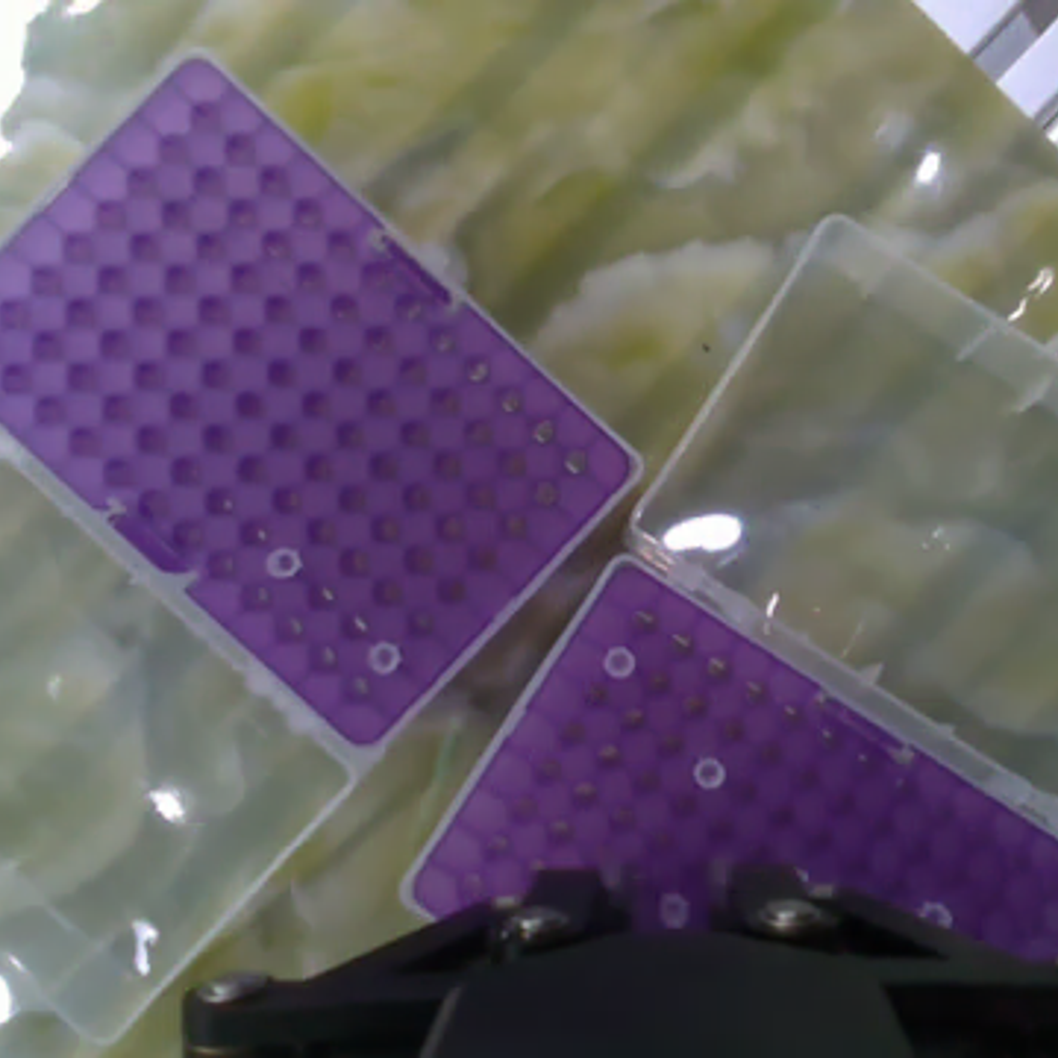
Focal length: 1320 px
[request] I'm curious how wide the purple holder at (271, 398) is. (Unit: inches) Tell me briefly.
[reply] The purple holder at (271, 398) is roughly 3.1 in across.
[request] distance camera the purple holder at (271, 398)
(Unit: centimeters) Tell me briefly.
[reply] Looking through the camera, the purple holder at (271, 398) is about 26.3 cm away.
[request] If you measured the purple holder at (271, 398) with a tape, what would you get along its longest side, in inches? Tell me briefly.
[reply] Measured end to end, the purple holder at (271, 398) is approximately 4.8 in.
